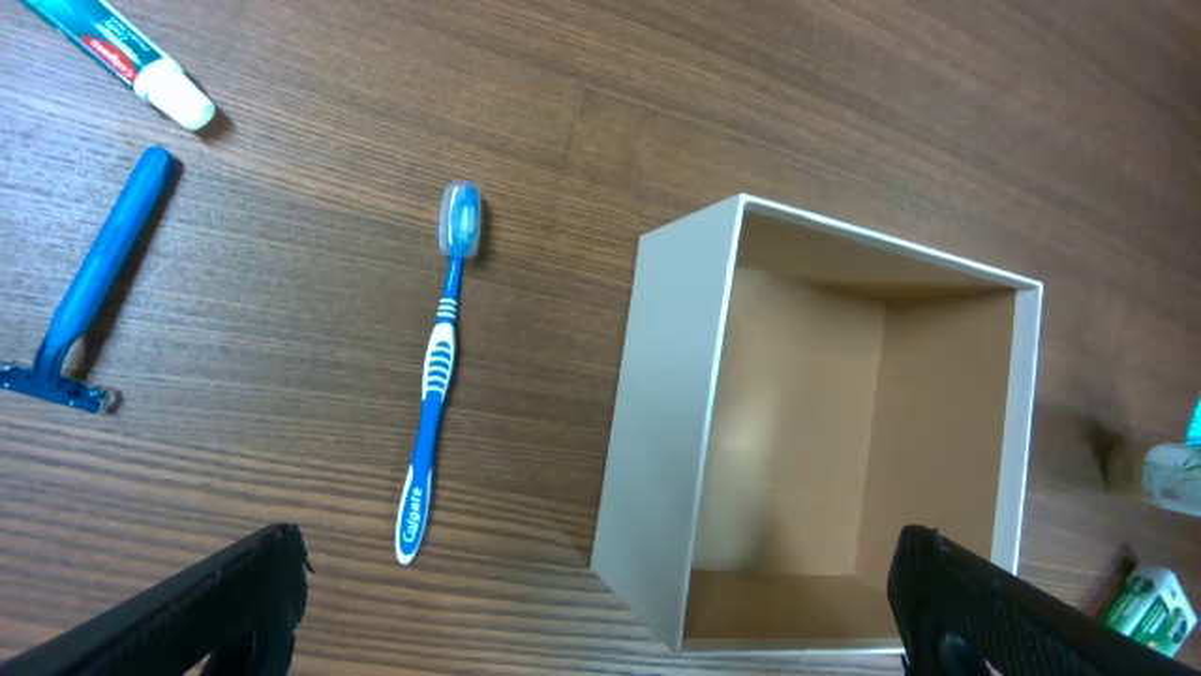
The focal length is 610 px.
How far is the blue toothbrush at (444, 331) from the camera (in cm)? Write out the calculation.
Real span ≈ 18.0 cm
Opposite edges: (413, 558), (466, 182)
Span in pixels = √((466 - 413)² + (558 - 182)²) = 380 px
Depth = focal length · real span / span in pixels = 610 · 18.0 / 380 = 28.9 cm
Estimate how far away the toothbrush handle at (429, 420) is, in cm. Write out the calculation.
Real span ≈ 12.9 cm
Opposite edges: (404, 564), (451, 298)
Span in pixels = √((451 - 404)² + (564 - 298)²) = 270 px
Depth = focal length · real span / span in pixels = 610 · 12.9 / 270 = 29.1 cm
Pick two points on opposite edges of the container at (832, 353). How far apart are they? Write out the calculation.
Real span ≈ 20.7 cm
Opposite edges: (616, 408), (1024, 468)
Span in pixels = √((1024 - 616)² + (468 - 408)²) = 412 px
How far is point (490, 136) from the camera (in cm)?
31.6
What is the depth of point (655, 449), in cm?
27.3
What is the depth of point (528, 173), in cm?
32.2
